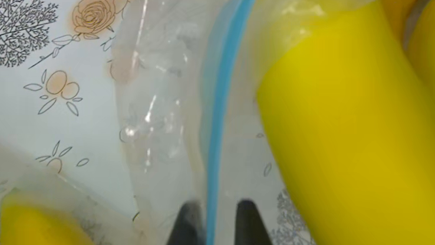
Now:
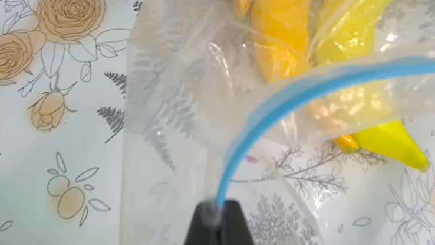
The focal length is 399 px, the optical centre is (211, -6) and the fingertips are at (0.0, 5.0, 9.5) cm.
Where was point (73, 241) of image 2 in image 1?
[138, 185]
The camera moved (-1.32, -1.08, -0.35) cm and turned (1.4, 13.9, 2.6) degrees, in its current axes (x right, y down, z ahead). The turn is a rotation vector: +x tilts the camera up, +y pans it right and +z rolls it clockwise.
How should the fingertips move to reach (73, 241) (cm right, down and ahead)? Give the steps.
Same point in image 1: (138, 185)
Lens distortion: small
Without the rotation = (138, 185) rotated by (-1.4, -13.9, -2.6) degrees = (40, 218)
Shift in x = 40 − 73 = -33 px
Pixels from centre = 40 − 211 = -171 px
Depth = (focal length × move right − pixels from centre × move ahead) / shift = (399 × (-1.32) − (-171) × (-0.35)) / (-33) = (-526.68 − 59.85) / (-33) = -586.53 / (-33) = 17.8 cm
Right of the camera ≈ -6.2 cm
Down from the camera ≈ 10.4 cm
From the fingertips = (right, down, depth) − fingertips = (-6.2, 10.4, 17.8) − (0.0, 5.0, 9.5) = (-6.2, 5.4, 8.3) cm
Between the fingers? no
